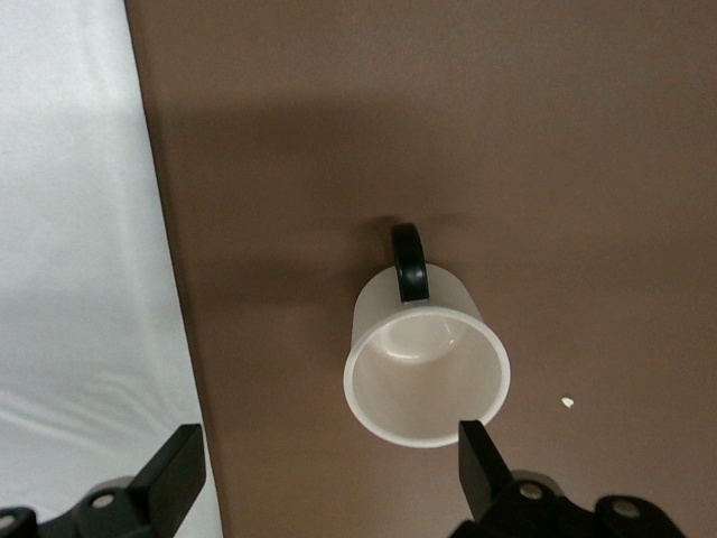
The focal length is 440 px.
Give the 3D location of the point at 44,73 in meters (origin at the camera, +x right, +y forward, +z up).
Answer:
(-0.201, 0.273, 0.125)

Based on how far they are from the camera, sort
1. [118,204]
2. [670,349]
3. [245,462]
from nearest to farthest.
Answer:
[118,204] < [670,349] < [245,462]

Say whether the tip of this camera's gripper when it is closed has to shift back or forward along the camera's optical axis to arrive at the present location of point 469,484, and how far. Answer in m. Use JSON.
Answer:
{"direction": "back", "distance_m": 0.030}

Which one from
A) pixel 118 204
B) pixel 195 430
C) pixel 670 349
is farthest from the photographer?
pixel 670 349

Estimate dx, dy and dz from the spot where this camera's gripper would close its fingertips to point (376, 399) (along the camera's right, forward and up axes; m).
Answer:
(0.021, 0.128, -0.027)

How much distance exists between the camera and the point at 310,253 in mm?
314

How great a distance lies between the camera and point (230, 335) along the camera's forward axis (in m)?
0.340

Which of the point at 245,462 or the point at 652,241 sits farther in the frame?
the point at 245,462

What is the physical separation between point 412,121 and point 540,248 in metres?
0.127

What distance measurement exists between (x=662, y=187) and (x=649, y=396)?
17.4cm

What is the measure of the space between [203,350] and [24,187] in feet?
0.558

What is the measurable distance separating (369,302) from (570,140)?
0.169 metres

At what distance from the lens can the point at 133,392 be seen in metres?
0.361

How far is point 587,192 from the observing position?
29.4 cm

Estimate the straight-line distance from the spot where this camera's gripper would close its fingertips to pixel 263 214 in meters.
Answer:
0.181

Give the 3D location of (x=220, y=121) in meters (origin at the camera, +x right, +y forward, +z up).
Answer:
(-0.092, 0.282, 0.098)

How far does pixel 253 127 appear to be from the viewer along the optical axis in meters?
0.283

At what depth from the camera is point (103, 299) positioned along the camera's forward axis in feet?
1.085

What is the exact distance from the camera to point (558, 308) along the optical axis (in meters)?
0.326

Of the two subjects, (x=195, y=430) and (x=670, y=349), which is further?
(x=670, y=349)

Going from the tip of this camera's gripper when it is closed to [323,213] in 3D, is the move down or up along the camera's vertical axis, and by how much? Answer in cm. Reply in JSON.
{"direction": "up", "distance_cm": 10.0}

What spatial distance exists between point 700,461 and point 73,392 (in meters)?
0.543

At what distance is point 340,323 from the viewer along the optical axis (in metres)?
0.335

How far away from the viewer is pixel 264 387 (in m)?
0.357

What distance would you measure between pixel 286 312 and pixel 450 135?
17.4 cm

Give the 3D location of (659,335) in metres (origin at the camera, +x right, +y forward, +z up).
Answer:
(0.230, 0.332, -0.050)

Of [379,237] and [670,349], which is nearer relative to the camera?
[379,237]
